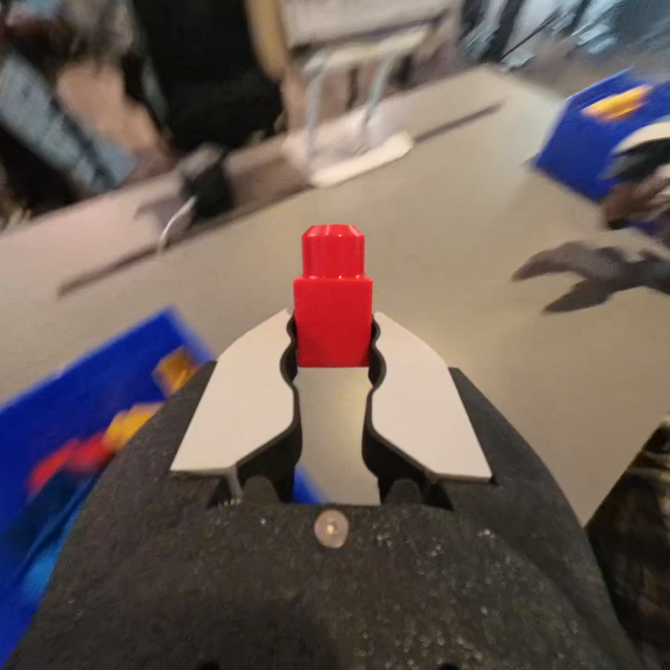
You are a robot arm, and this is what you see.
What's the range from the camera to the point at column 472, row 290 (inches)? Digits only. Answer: 16.2
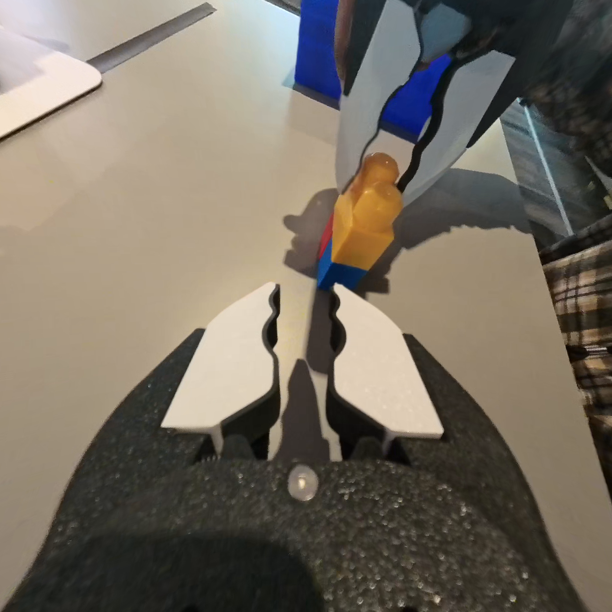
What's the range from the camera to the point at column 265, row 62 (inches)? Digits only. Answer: 15.7
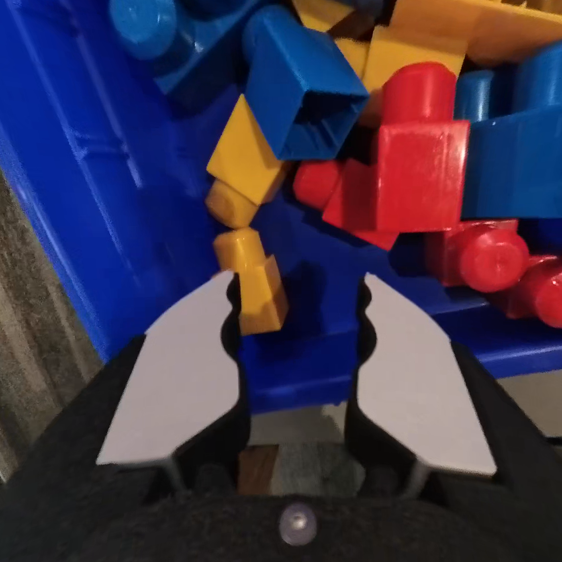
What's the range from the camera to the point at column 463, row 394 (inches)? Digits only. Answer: 2.8
